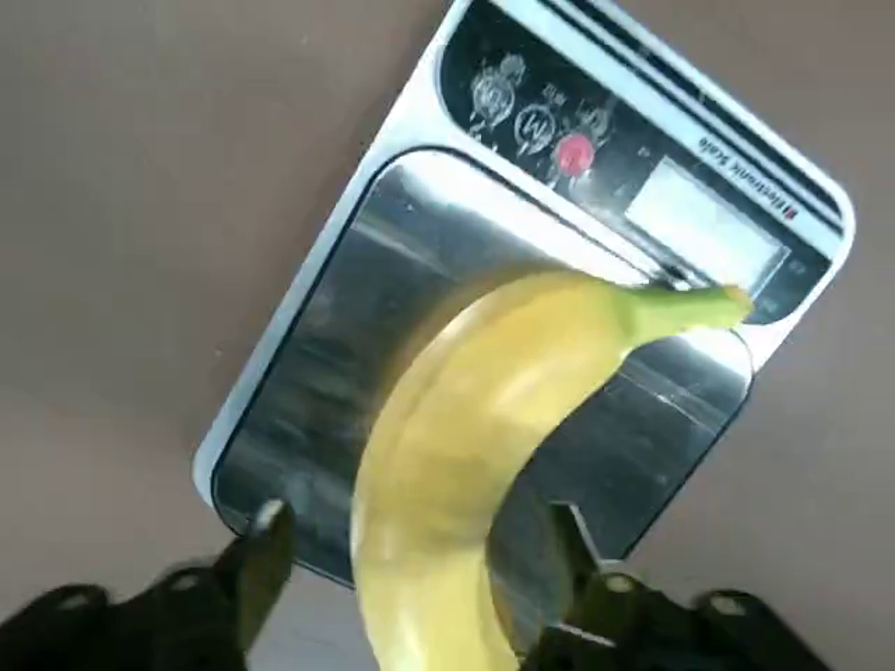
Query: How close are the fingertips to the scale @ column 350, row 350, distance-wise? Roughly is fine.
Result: Approx. 6 cm
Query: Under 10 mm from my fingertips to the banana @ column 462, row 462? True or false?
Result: False
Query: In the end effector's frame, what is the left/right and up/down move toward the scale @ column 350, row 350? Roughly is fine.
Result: Left: 2 cm, then up: 5 cm
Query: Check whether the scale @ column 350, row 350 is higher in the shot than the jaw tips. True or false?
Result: True
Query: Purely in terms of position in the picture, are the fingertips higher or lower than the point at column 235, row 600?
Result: Higher
